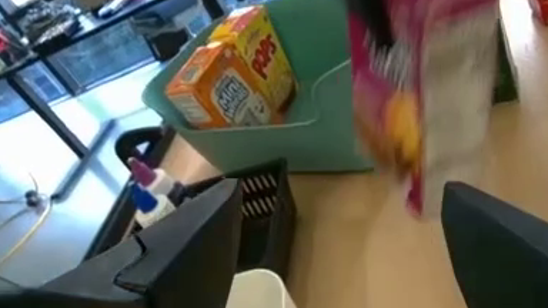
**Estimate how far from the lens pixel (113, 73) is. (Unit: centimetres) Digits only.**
375.7

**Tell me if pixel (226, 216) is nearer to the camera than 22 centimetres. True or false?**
true

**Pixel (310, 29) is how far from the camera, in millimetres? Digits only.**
522

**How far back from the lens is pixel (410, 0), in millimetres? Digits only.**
191

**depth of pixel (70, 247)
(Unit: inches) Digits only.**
90.0

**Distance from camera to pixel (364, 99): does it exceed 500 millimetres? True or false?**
false

